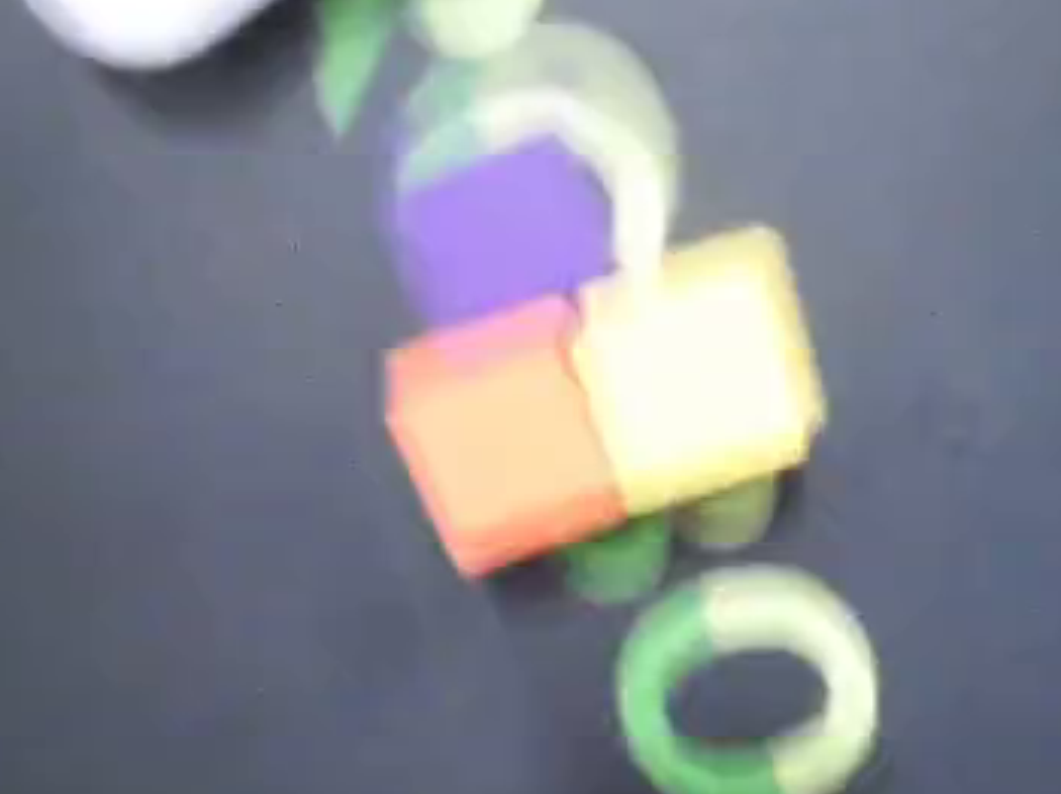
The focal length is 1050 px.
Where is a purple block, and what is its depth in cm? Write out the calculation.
Pixel: (504, 231)
Edges: (402, 266), (603, 199)
Span in the image = √((603 − 402)² + (266 − 199)²) = 212 px
Actual span ≈ 3.0 cm
Distance from the camera = focal length × actual span / span in the image = 1050 × 3.0 / 212 = 14.9 cm
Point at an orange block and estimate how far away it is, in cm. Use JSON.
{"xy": [492, 428], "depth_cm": 12.7}
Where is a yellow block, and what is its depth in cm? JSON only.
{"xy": [695, 346], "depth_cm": 12.5}
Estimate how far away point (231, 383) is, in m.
0.155
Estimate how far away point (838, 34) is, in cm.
13.6
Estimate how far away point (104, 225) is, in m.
0.151
